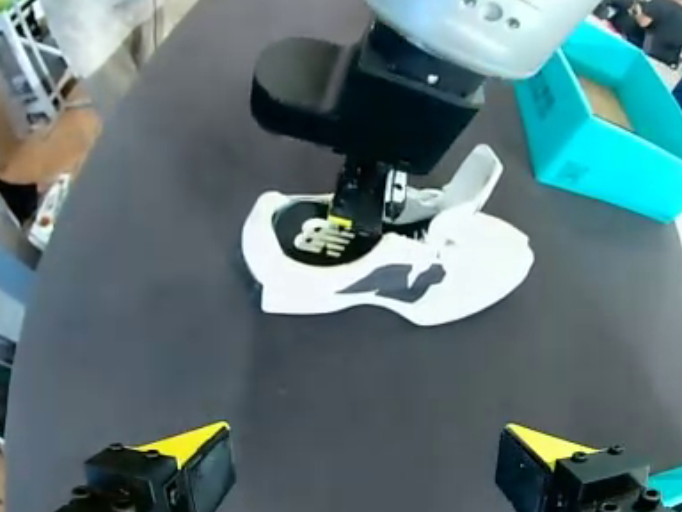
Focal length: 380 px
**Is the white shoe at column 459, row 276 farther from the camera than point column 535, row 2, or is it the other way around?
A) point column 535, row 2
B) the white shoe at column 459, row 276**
B

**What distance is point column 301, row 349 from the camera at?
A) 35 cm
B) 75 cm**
A

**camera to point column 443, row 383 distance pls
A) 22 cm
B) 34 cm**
B

